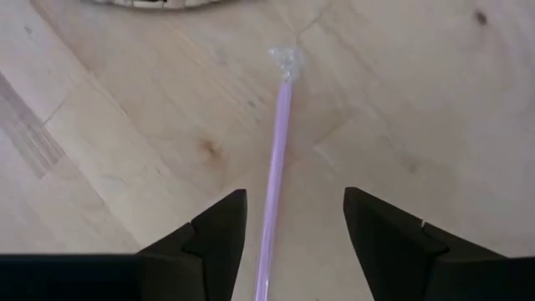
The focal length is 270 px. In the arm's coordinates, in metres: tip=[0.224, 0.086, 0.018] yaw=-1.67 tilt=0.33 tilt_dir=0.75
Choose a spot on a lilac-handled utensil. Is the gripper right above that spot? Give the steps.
Lilac-handled utensil: at (277, 168)
Spot straight below the gripper: (303, 182)
Offset right in the image ≈ -0.013 m
Offset up in the image ≈ 0.007 m
Image right, in the arm's axes = (cos(yaw), sin(yaw)) = (cos(-1.67), sin(-1.67)) = (-0.099, -0.995)
Image up, in the arm's axes = (-sin(yaw), cos(yaw)) = (0.995, -0.099)
Move = offset right * image right + offset up * image up = -0.013 * (-0.099, -0.995) + 0.007 * (0.995, -0.099) = (0.008, 0.012) m
Goal = tip + move = (0.224, 0.086) + (0.008, 0.012) = (0.232, 0.098) m
Length of the move = sqrt(0.008^2 + 0.012^2) = 0.014 m
Lined up (within 0.02 m)? 0.014 < 0.02, so yes
